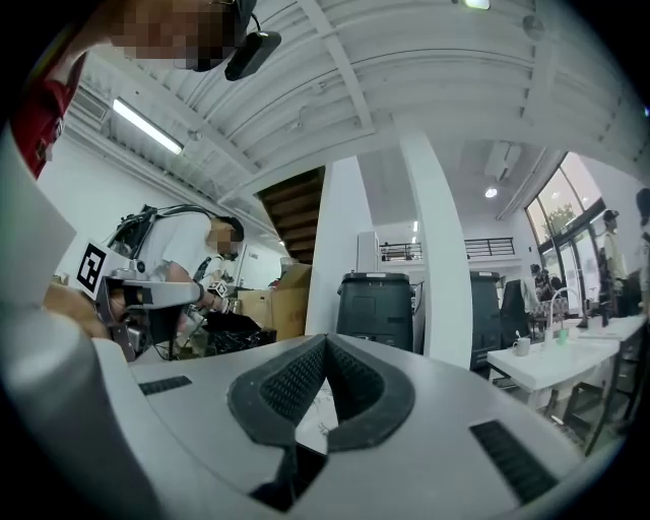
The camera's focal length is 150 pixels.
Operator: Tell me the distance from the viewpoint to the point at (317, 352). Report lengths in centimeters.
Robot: 9.3 cm, roughly.
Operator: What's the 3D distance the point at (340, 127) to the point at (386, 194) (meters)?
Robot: Somewhere around 2.444 m.
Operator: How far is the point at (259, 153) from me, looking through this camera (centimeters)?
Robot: 185.1 cm, roughly.
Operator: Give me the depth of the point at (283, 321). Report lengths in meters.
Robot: Estimated at 1.135 m.
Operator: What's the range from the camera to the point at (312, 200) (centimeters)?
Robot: The depth is 231.5 cm.
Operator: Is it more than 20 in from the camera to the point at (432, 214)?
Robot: Yes.
